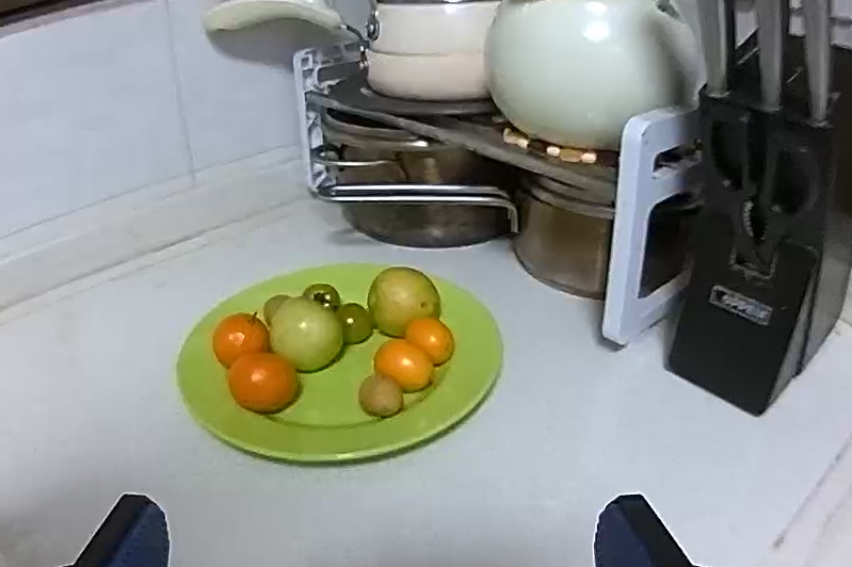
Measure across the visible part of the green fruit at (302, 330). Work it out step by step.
True size ≈ 5.0 cm
Edge pixels: (276, 310), (336, 357)
Size in pixels = √((336 - 276)² + (357 - 310)²) = 76 px
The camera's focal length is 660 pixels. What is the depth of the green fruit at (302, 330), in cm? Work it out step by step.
Distance from the camera = focal length · true size / size in pixels = 660 · 5.0 / 76 = 43.4 cm
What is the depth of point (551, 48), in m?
0.39
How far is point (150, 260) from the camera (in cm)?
62.0
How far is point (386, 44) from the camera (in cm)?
54.1
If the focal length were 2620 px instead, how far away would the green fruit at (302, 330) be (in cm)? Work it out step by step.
Distance from the camera = focal length · true size / size in pixels = 2620 · 5.0 / 76 = 172.4 cm
